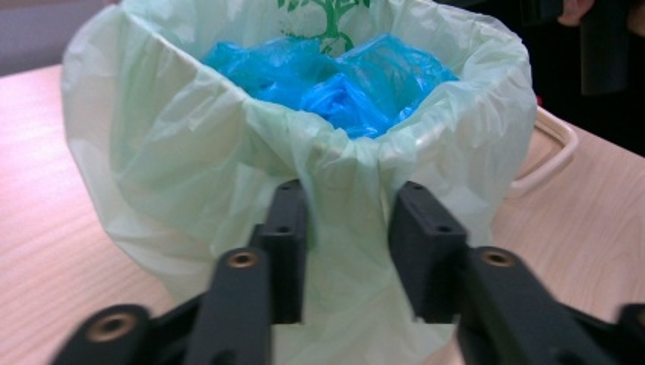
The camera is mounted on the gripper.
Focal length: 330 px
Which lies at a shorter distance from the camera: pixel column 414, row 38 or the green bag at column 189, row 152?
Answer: The green bag at column 189, row 152.
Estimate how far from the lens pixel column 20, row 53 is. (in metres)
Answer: 1.526 metres.
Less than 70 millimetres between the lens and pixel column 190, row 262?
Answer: No.
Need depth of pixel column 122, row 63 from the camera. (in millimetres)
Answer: 120 millimetres.
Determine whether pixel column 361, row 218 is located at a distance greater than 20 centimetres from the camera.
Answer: No.
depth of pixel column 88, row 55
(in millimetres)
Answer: 123 millimetres.
